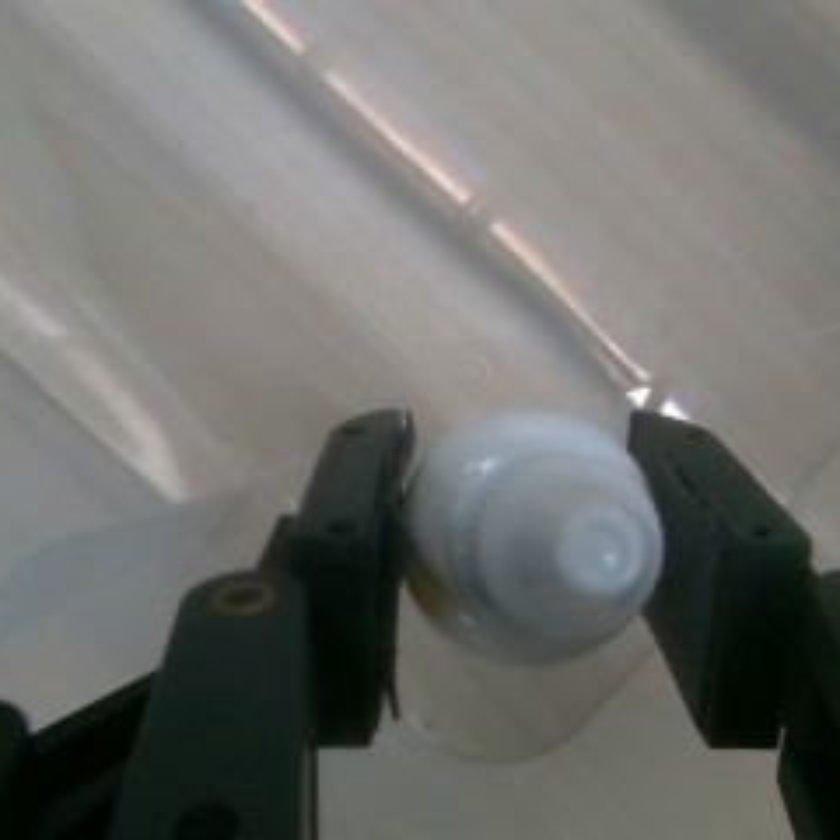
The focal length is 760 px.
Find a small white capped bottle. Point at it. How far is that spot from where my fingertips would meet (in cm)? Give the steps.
Where the fingertips would meet: at (502, 478), depth ≈ 11.2 cm
Small white capped bottle: at (537, 554), depth ≈ 7.4 cm
Ahead = object depth - fingertip depth = 7.4 - 11.2 = -3.8 cm
Right of the fingertips ≈ 0.0 cm
Down from the fingertips ≈ 0.5 cm
Distance = √(ahead² + right² + down²) = √((-3.8)² + 0.0² + 0.5²) = 3.8 cm
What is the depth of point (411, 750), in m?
0.172
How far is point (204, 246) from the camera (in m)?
0.168
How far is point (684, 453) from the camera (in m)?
0.093
